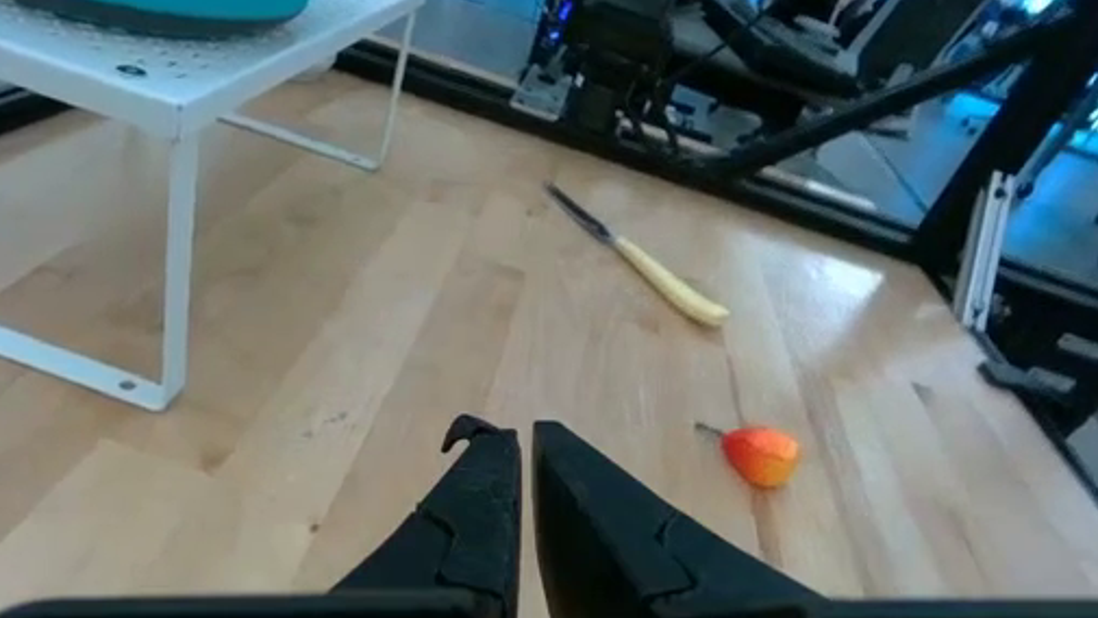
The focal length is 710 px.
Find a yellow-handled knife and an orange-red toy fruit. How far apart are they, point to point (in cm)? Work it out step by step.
Yellow-handled knife: at (699, 307), depth ≈ 47.9 cm
Orange-red toy fruit: at (762, 449), depth ≈ 35.4 cm
Gap in the image plane ≈ 7.5 cm
Depth gap = 47.9 - 35.4 = 12.5 cm
Straight-line distance = sqrt(gap in the image plane^2 + depth gap^2) = sqrt(7.5^2 + 12.5^2) = 14.6 cm
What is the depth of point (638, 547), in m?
0.067
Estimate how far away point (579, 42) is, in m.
0.683
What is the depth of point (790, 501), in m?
0.354
